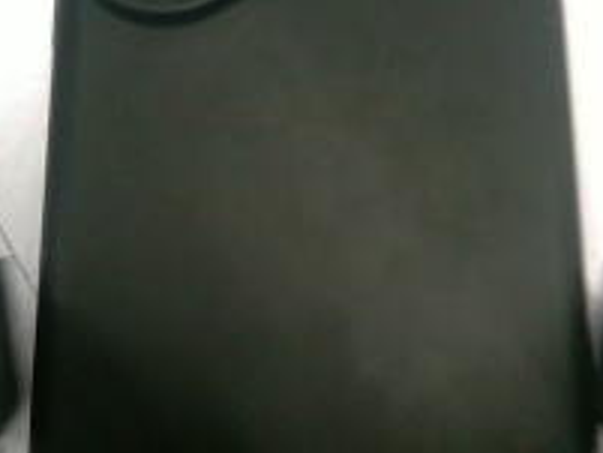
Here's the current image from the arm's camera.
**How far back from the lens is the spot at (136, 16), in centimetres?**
8.6 cm from the camera.

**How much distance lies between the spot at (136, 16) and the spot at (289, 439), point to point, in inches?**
About 2.3 in, straight-line.

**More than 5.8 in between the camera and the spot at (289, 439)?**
No.

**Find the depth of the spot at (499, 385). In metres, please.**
It's 0.084 m away.

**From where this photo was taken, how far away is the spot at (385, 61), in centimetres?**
About 8.9 cm.

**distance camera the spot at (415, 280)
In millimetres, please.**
I'd say 86 mm.

